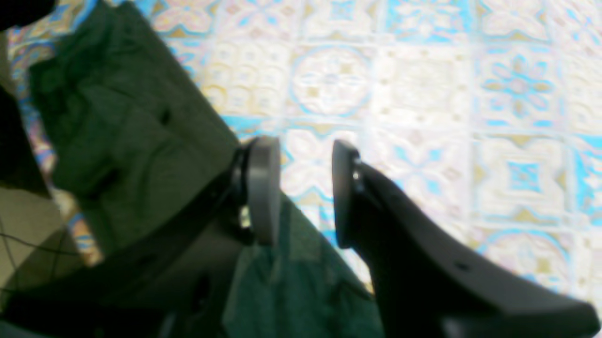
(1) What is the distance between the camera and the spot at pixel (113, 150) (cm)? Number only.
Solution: 22.7
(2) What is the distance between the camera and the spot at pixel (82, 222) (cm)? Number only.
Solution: 22.1
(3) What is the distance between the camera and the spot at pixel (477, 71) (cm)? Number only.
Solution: 25.0
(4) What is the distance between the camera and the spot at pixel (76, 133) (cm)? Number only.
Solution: 23.4
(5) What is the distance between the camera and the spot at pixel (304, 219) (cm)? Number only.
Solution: 21.8
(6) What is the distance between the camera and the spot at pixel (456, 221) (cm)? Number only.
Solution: 21.9
